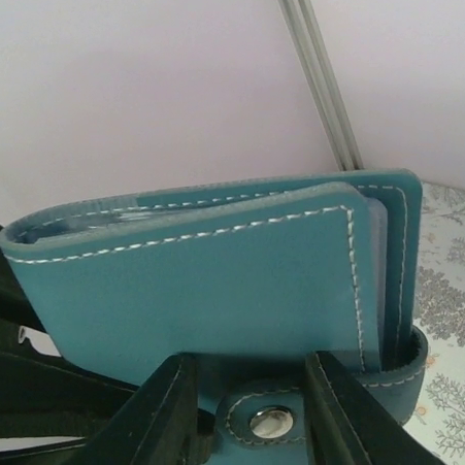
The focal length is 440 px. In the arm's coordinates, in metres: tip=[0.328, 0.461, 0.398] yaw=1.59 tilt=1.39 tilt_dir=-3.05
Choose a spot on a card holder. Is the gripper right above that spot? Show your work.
Card holder: pixel (246, 273)
Spot straight below the gripper: (256, 378)
Offset right in the image ≈ 0.010 m (as if seen from straight overhead; perspective puts the point's pixel left of the landing spot)
Offset up in the image ≈ 0.001 m
Image right, in the arm's axes = (cos(yaw), sin(yaw)) = (cos(1.59), sin(1.59)) = (-0.019, 1.000)
Image up, in the arm's axes = (-sin(yaw), cos(yaw)) = (-1.000, -0.019)
Move = offset right · image right + offset up · image up = 0.010 · (-0.019, 1.000) + 0.001 · (-1.000, -0.019) = (-0.001, 0.010) m
Target = tip + move = (0.328, 0.461) + (-0.001, 0.010) = (0.327, 0.471) m
Distance to move = √((-0.001)² + 0.010²) = 0.010 m
Lined up (within 0.02 m)? 0.010 < 0.02, so yes
